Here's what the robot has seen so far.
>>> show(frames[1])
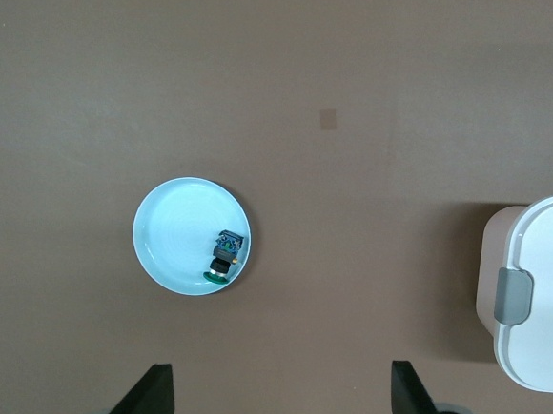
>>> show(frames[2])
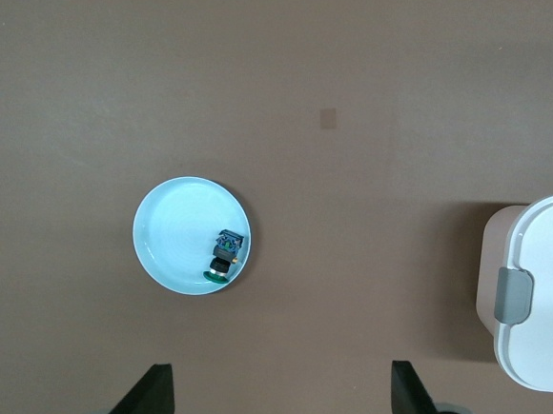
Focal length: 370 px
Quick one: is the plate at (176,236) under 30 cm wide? yes
